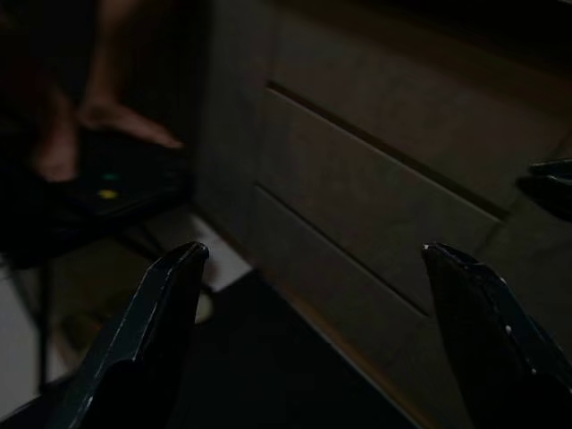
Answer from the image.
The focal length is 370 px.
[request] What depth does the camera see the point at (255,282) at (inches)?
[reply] 38.8 inches.
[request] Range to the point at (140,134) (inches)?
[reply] 31.7 inches.
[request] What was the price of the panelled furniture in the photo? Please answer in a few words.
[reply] Cannot tell from the photo.
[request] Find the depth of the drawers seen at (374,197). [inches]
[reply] 25.3 inches.
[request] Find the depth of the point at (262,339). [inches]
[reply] 34.2 inches.
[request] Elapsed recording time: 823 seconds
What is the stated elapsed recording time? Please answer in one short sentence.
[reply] The elapsed recording time is 823 seconds.
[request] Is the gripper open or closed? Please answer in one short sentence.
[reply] The gripper is open.
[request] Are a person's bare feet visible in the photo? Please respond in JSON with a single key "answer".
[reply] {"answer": "yes"}
